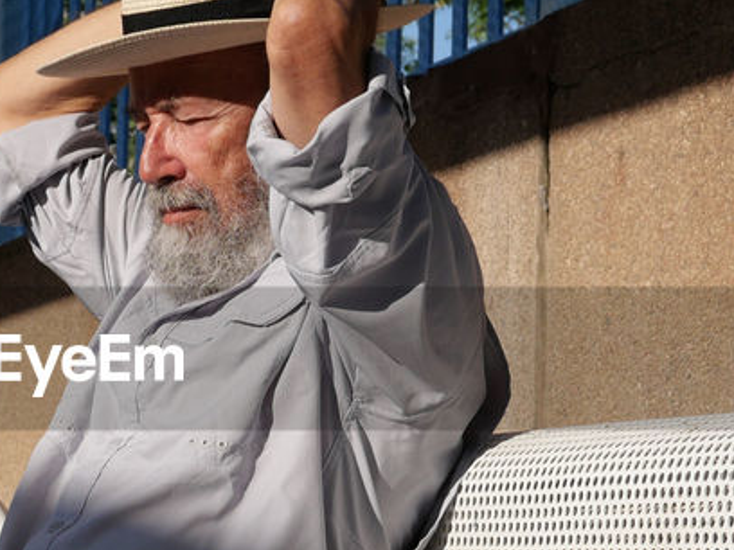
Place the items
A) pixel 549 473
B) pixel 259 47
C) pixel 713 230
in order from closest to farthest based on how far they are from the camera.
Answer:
1. pixel 549 473
2. pixel 259 47
3. pixel 713 230

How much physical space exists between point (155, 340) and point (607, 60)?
4.16 feet

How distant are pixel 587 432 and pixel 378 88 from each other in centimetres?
41

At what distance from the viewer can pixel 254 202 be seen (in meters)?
2.56

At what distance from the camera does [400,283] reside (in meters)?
2.13

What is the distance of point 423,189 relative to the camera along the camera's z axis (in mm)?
2156

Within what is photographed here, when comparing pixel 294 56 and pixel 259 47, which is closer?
pixel 294 56

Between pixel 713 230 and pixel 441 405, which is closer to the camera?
pixel 441 405

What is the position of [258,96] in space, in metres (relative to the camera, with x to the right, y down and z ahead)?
(-0.14, -0.23, 2.58)

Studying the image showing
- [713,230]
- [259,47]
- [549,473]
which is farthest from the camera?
[713,230]

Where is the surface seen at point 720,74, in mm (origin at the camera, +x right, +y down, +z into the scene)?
(557, -316, 3227)

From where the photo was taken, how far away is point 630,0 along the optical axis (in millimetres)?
3438

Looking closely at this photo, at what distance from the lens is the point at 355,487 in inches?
87.2

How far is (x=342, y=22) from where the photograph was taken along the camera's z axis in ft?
7.11

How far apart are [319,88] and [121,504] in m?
0.52

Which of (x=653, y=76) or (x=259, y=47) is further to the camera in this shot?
(x=653, y=76)

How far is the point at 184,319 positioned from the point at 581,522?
68 centimetres

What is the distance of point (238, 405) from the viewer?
89.5 inches

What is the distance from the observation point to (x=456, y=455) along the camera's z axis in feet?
7.49

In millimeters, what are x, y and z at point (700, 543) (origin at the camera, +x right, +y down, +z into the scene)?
(303, 244, 1837)

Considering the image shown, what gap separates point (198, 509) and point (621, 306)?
1320 millimetres

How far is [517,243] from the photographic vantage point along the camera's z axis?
3.68 metres

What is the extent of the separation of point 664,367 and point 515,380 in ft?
1.33
